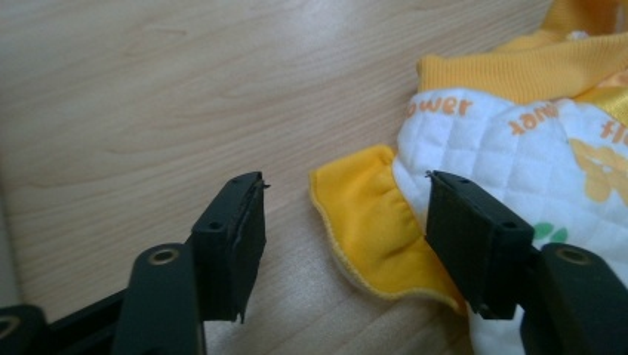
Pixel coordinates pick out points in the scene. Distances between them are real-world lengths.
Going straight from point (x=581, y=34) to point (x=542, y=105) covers 5.9 cm.
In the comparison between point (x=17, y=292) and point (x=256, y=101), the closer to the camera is point (x=17, y=292).
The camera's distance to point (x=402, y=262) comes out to 9.3 cm.
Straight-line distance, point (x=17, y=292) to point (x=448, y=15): 22.4 cm.
